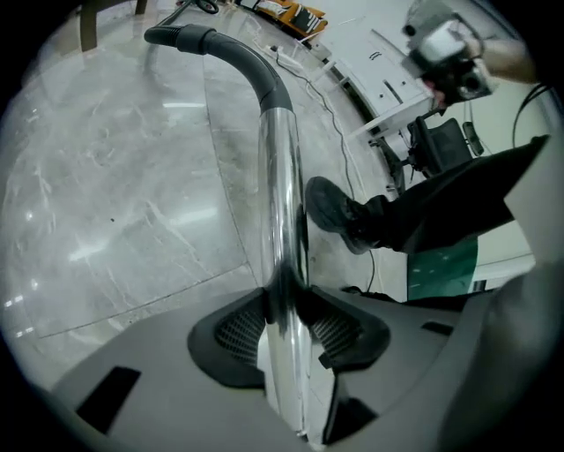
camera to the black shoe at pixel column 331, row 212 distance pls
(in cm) The depth is 25.8 centimetres.
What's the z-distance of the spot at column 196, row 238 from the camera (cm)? Its depth is about 15.1 centimetres.
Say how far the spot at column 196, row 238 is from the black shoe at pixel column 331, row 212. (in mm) I get 236 millimetres.
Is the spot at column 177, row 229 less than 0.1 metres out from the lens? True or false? False.
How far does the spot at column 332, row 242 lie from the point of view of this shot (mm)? 307 millimetres from the camera.
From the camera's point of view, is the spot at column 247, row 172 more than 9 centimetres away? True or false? True.
